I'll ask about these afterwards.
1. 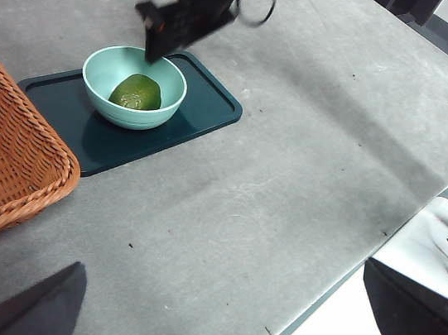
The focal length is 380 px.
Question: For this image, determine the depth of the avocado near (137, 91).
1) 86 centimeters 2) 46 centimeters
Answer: 2

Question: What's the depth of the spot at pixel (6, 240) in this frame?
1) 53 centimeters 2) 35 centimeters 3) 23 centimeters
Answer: 2

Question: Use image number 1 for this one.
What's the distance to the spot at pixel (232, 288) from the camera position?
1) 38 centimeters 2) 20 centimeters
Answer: 1

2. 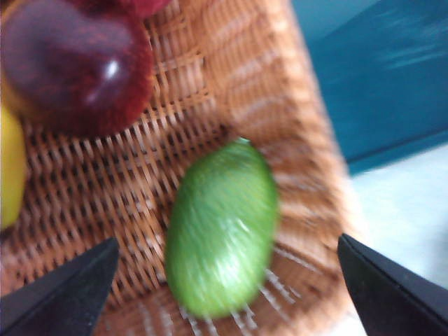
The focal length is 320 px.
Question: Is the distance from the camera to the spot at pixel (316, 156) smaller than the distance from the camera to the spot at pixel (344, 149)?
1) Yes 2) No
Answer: 1

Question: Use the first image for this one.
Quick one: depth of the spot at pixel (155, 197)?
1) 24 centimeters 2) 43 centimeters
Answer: 2

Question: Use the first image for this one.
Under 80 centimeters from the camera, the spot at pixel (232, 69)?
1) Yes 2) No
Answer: 1

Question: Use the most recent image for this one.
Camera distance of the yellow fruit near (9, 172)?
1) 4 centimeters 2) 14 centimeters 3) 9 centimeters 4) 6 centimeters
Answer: 2

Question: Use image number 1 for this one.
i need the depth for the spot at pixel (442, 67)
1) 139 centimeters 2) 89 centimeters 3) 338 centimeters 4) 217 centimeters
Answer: 2

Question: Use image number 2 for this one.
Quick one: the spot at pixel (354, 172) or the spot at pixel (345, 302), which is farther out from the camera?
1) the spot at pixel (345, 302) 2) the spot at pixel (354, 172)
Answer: 2

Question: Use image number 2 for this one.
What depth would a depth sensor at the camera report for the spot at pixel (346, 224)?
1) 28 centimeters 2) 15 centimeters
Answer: 2

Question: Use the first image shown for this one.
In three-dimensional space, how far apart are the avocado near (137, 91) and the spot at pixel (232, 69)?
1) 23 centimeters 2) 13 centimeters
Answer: 1

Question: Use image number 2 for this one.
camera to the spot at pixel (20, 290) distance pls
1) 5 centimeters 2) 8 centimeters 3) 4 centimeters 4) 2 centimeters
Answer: 2

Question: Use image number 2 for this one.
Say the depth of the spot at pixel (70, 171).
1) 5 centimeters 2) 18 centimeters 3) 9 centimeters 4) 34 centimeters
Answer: 2

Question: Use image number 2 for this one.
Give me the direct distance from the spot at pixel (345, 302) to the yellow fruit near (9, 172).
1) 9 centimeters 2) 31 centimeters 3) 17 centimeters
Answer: 3

